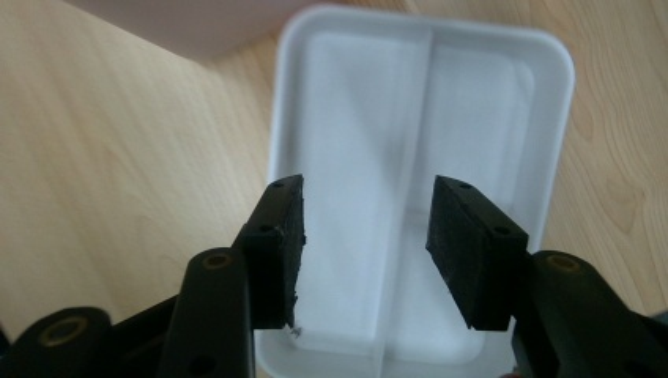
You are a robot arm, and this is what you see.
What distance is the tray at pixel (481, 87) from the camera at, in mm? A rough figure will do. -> 210 mm
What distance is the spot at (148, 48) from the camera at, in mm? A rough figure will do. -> 208 mm
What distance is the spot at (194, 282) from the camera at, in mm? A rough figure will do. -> 63 mm
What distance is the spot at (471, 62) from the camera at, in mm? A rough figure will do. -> 208 mm
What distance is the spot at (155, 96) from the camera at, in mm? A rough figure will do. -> 212 mm
